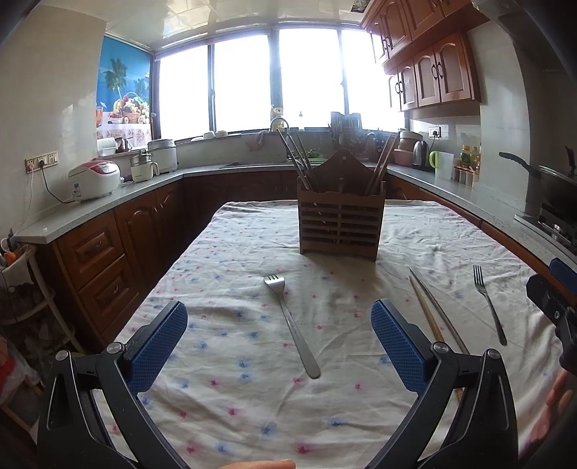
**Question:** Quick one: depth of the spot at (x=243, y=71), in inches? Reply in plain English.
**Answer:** Relative to the camera, the spot at (x=243, y=71) sits at a depth of 69.3 inches.

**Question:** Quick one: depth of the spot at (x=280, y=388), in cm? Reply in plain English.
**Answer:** Looking through the camera, the spot at (x=280, y=388) is about 16.7 centimeters away.

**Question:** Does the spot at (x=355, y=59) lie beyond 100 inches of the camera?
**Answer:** No

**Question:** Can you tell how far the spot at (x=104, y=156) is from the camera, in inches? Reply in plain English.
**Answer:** The depth of the spot at (x=104, y=156) is 47.6 inches.

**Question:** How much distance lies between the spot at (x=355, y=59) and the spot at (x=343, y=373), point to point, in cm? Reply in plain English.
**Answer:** In the real scene, the spot at (x=355, y=59) and the spot at (x=343, y=373) are separated by 245.7 centimeters, point to point.

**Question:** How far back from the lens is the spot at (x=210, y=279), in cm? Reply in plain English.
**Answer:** The range from the camera to the spot at (x=210, y=279) is 33.6 centimeters.

